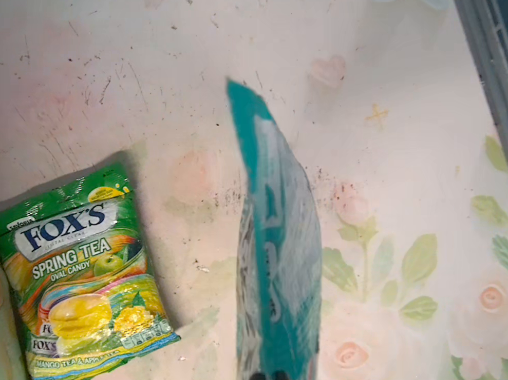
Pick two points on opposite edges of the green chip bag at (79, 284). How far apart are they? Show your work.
Physical size ≈ 15.8 cm
Edge pixels: (50, 191), (107, 371)
Apparent size = √((107 − 50)² + (371 − 191)²) = 189 px
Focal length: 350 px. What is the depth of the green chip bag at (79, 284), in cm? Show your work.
Distance = focal length × physical size ÷ apparent size = 350 × 15.8 ÷ 189 = 29.3 cm
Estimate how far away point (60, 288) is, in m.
0.293
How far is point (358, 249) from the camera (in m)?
0.344
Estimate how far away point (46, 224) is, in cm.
30.7
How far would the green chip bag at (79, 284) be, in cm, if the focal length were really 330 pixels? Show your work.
Distance = focal length × physical size ÷ apparent size = 330 × 15.8 ÷ 189 = 27.6 cm
